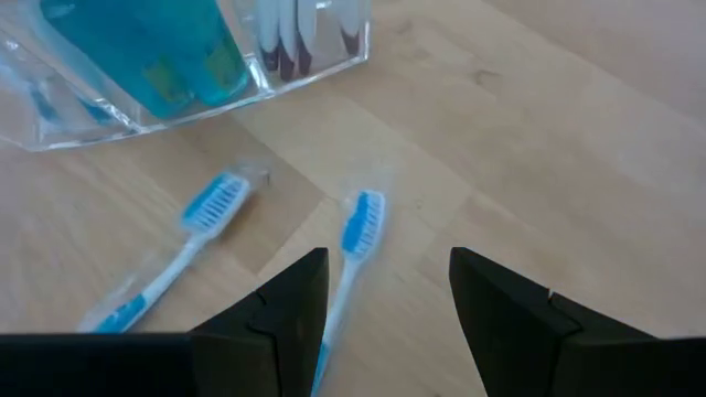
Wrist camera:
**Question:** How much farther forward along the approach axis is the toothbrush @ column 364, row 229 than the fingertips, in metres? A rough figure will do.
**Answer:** 0.04 metres from the fingertips.

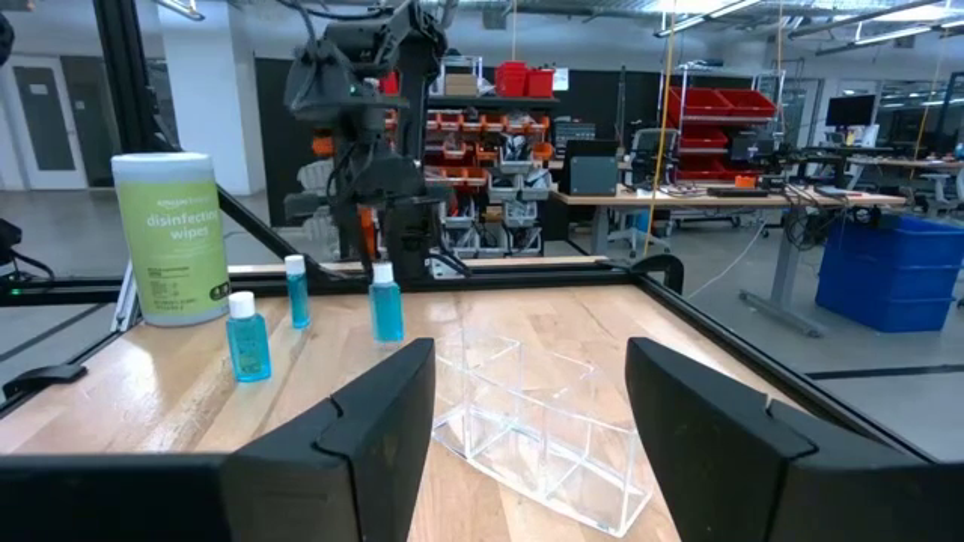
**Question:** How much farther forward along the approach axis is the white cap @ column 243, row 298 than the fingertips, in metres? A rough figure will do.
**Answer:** 0.34 metres from the fingertips.

